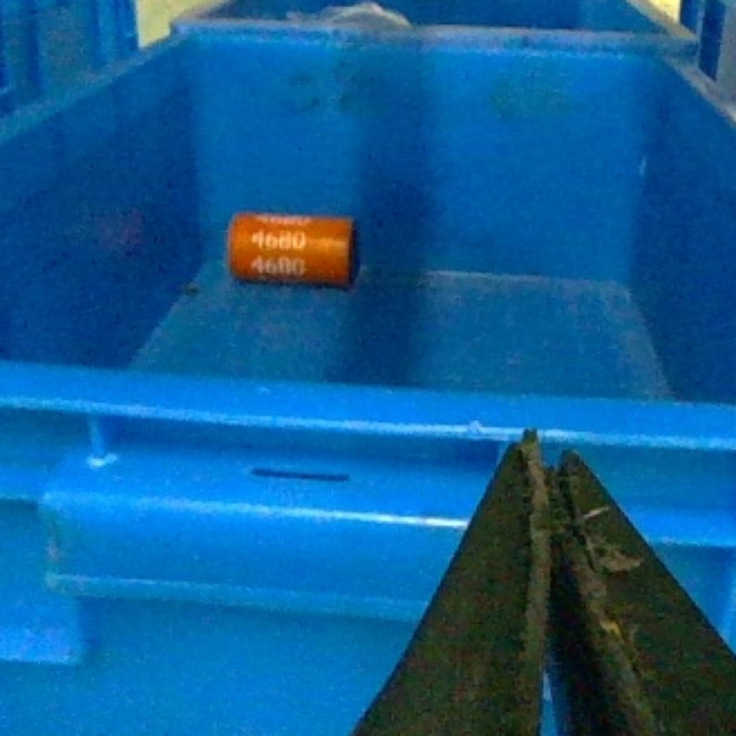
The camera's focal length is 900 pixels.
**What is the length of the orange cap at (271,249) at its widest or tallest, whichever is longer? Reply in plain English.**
Probably 3.1 in.

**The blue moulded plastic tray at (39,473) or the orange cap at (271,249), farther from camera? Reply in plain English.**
The orange cap, by depth.

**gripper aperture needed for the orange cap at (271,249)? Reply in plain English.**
Around 1.7 in across.

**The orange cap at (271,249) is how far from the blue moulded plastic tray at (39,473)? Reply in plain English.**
Roughly 14.8 in.

